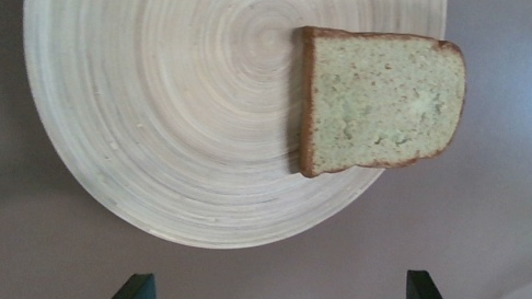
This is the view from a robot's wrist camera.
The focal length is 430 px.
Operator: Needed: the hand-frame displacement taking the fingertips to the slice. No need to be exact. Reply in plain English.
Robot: Along the gripper's own axes, the slice is offset from the fingertips by 3 in to the right, 2 in up and 7 in forward.
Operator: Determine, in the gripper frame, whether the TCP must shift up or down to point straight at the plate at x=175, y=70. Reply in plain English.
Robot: In gripper coordinates, pointing straight at the plate at x=175, y=70 requires the gripper to move up.
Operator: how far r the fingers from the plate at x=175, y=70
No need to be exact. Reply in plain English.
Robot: Measured at the fingertips, my distance to the plate is 6 in.
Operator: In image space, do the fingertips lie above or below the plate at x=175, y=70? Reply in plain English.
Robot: The fingertips appear below the plate at x=175, y=70 in the picture.
